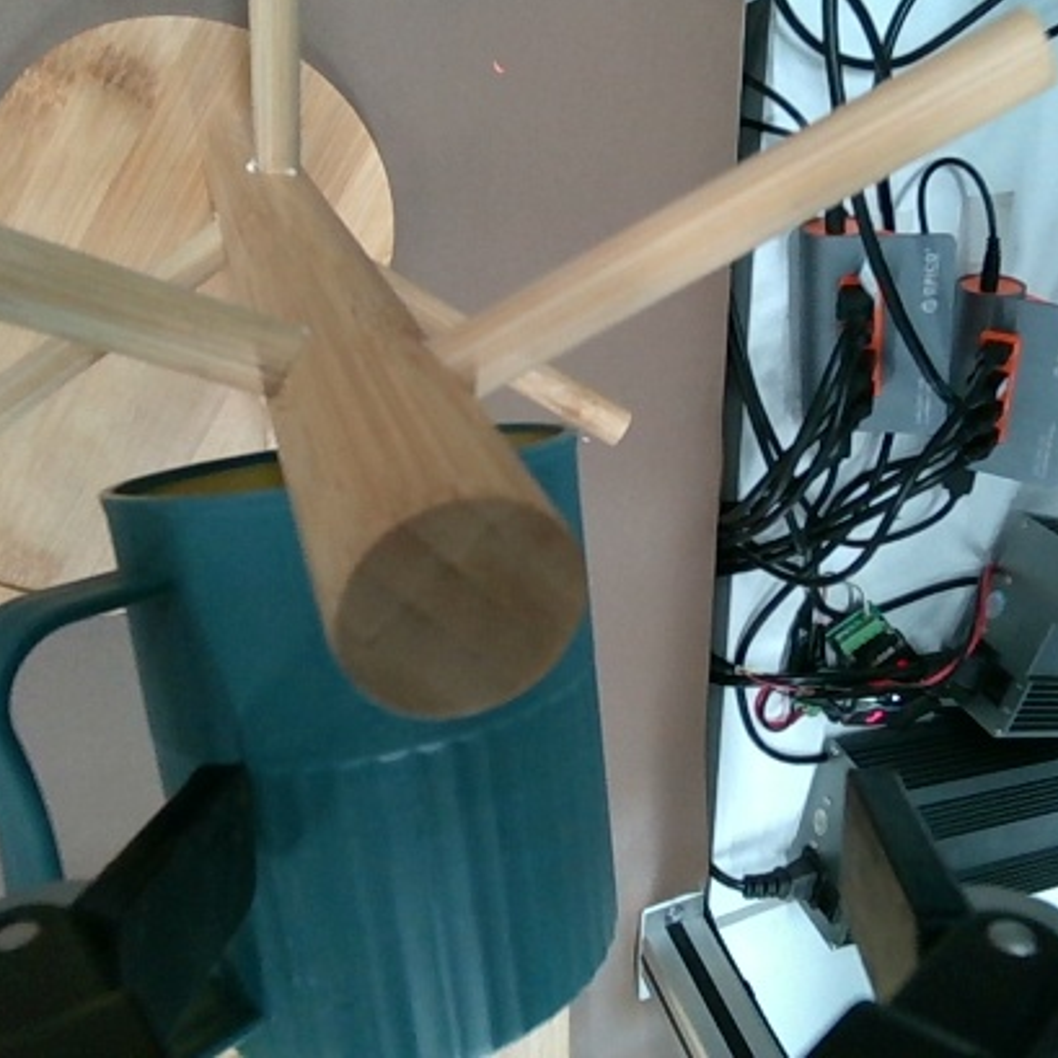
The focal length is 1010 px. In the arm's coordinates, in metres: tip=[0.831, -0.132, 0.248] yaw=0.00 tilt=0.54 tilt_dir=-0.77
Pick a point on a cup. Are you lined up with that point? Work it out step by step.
Cup: at (425, 826)
Going straight down, the gripper lands at: (547, 827)
Offset right in the image ≈ -0.020 m
Offset up in the image ≈ 0.016 m
Image right, in the arm's axes = (cos(yaw), sin(yaw)) = (cos(0.00), sin(0.00)) = (1.000, 0.000)
Image up, in the arm's axes = (-sin(yaw), cos(yaw)) = (0.000, 1.000)
Move = offset right × image right + offset up × image up = -0.020 × (1.000, 0.000) + 0.016 × (0.000, 1.000) = (-0.020, 0.016) m
New position = tip + move = (0.831, -0.132) + (-0.020, 0.016) = (0.811, -0.116) m
Length of the move = √((-0.020)² + 0.016²) = 0.026 m
Lined up (within 0.02 m)? 0.026 ≥ 0.02, so no
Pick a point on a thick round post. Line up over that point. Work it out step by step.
Thick round post: at (397, 477)
Going straight down, the gripper lands at: (547, 827)
Offset right in the image ≈ -0.022 m
Offset up in the image ≈ 0.086 m
Image right, in the arm's axes = (cos(yaw), sin(yaw)) = (cos(0.00), sin(0.00)) = (1.000, 0.000)
Image up, in the arm's axes = (-sin(yaw), cos(yaw)) = (0.000, 1.000)
Move = offset right × image right + offset up × image up = -0.022 × (1.000, 0.000) + 0.086 × (0.000, 1.000) = (-0.022, 0.086) m
New position = tip + move = (0.831, -0.132) + (-0.022, 0.086) = (0.809, -0.046) m
Length of the move = √((-0.022)² + 0.086²) = 0.089 m
Already lined up (within 0.02 m)? 0.089 ≥ 0.02, so no
